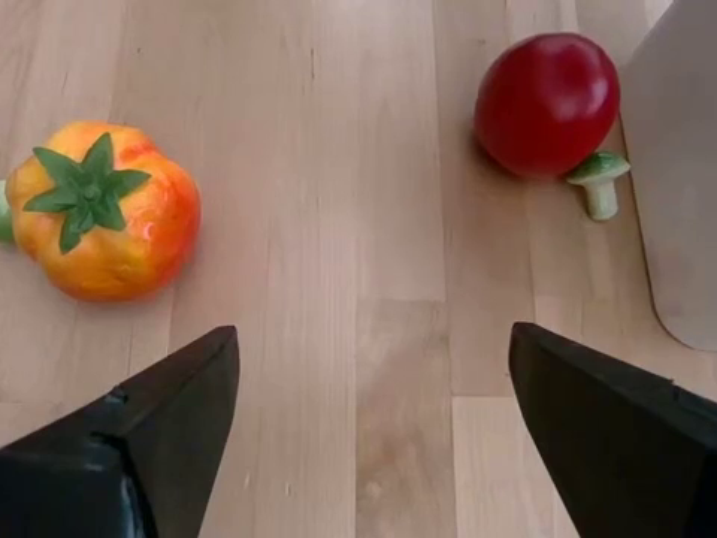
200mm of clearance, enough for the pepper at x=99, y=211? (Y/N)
Y

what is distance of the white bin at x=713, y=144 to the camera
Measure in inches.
approximately 8.7in

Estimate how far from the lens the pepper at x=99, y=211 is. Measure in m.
approximately 0.193m

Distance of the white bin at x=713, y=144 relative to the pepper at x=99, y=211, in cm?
approximately 27.0cm

